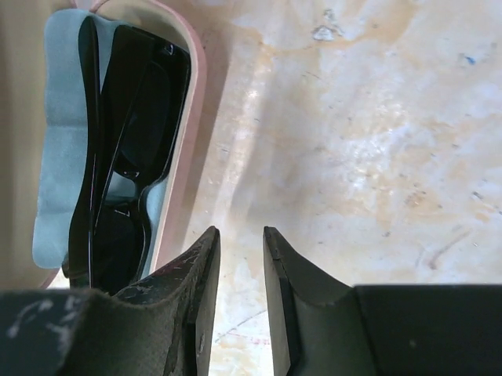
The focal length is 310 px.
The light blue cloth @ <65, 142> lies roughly 0.09m from the fingertips.
